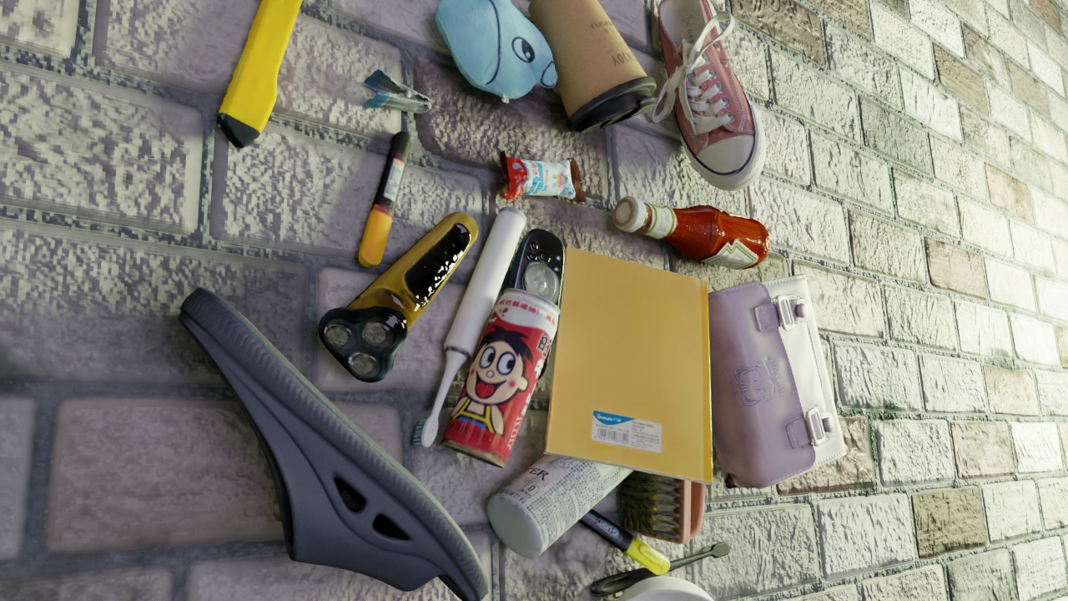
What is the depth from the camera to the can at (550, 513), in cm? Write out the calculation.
Edge pixels: (516, 553), (615, 466)
Actual size across the view: about 11.0 cm
Apparent size = sqrt((615 - 516)^2 + (553 - 466)^2) = 132 px
Focal length: about 770 px
Depth = focal length * actual size / apparent size = 770 * 11.0 / 132 = 64.2 cm
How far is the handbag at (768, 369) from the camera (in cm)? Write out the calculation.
Edge pixels: (742, 283), (786, 479)
Actual size across the view: about 20.5 cm
Apparent size = sqrt((786 - 742)^2 + (479 - 283)^2) = 201 px
Depth = focal length * actual size / apparent size = 770 * 20.5 / 201 = 78.5 cm
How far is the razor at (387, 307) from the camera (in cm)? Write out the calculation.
Edge pixels: (458, 212), (351, 375)
Actual size across the view: about 14.8 cm
Apparent size = sqrt((458 - 351)^2 + (375 - 212)^2) = 195 px
Depth = focal length * actual size / apparent size = 770 * 14.8 / 195 = 58.4 cm
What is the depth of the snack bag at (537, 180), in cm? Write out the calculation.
Edge pixels: (503, 175), (580, 178)
Actual size across the view: about 7.1 cm
Apparent size = sqrt((580 - 503)^2 + (178 - 175)^2) = 77 px
Depth = focal length * actual size / apparent size = 770 * 7.1 / 77 = 71.0 cm
